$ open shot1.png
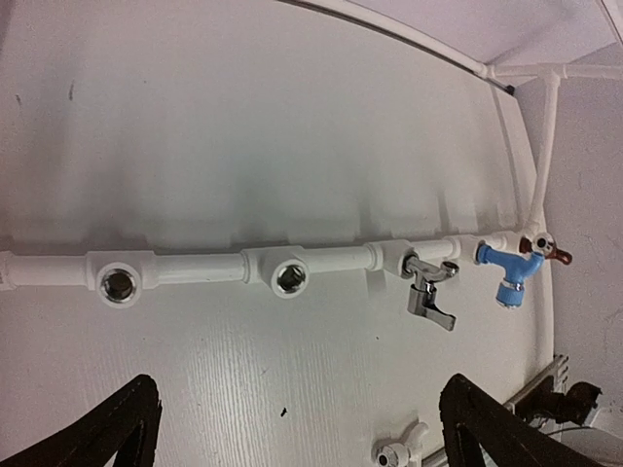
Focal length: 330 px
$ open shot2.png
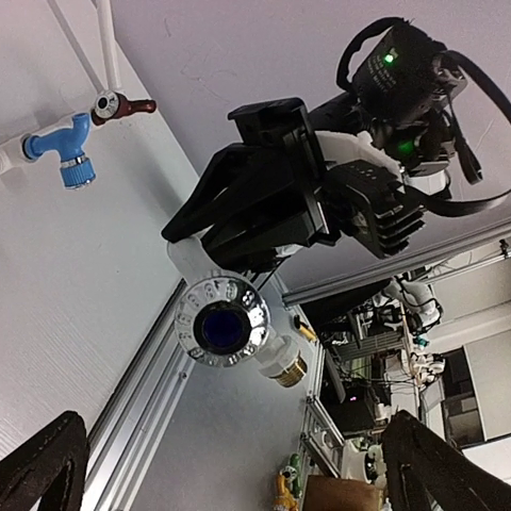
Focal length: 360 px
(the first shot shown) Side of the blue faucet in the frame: right.
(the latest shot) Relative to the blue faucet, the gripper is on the right.
